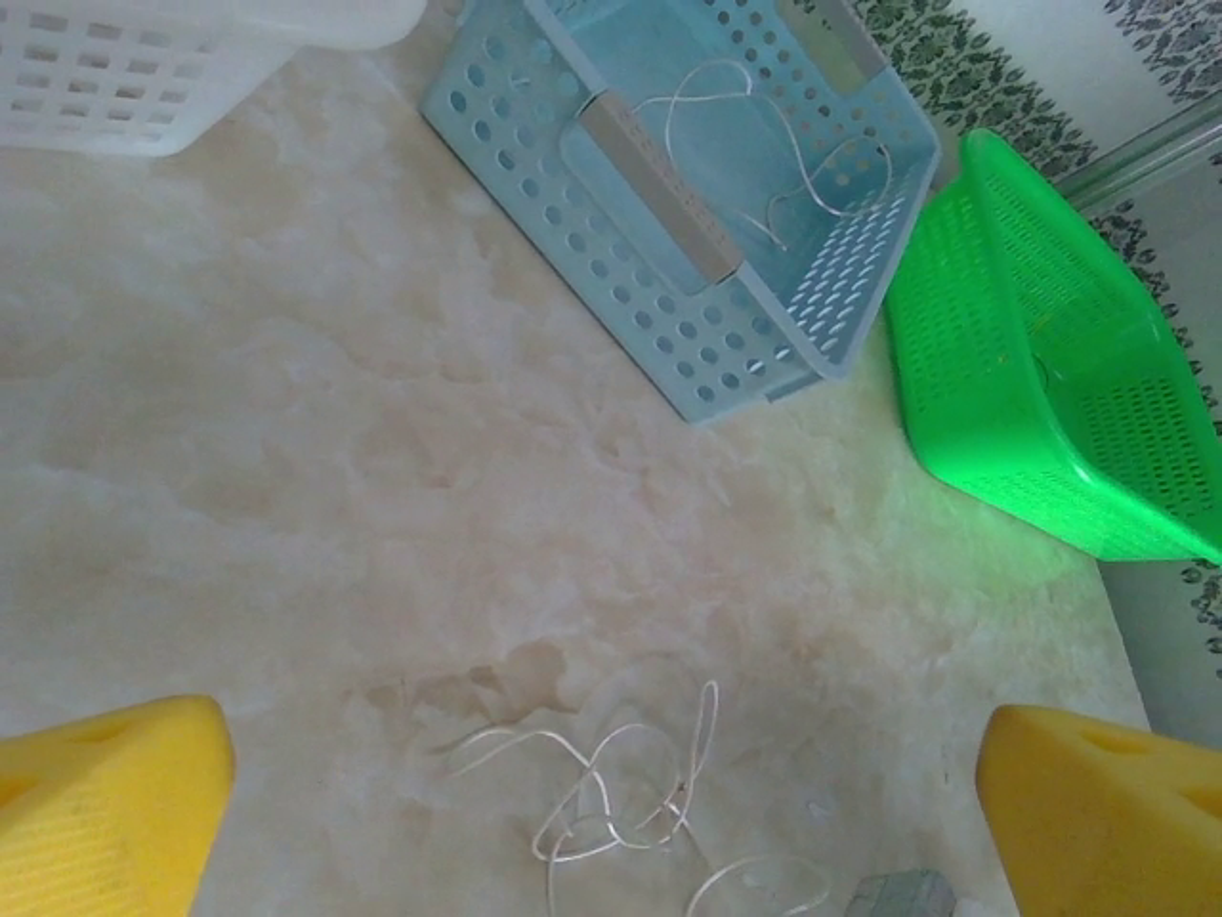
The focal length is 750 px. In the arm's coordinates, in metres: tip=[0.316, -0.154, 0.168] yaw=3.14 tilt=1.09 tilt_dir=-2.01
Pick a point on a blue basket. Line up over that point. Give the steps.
Blue basket: at (573, 211)
Spot straight below the gripper: (240, 794)
Gap right in the picture ≈ 0.074 m
Gap up in the picture ≈ 0.226 m
Picture right, in the arm's axes = (cos(yaw), sin(yaw)) = (cos(3.14), sin(3.14)) = (-1.000, 0.002)
Picture up, in the arm's axes = (-sin(yaw), cos(yaw)) = (-0.002, -1.000)
Move = gap right * picture right + gap up * picture up = 0.074 * (-1.000, 0.002) + 0.226 * (-0.002, -1.000) = (-0.074, -0.226) m
New position = tip + move = (0.316, -0.154) + (-0.074, -0.226) = (0.242, -0.380) m
Distance to move = sqrt((-0.074)^2 + (-0.226)^2) = 0.238 m
Already lined up (within 0.02 m)? 0.238 >= 0.02, so no
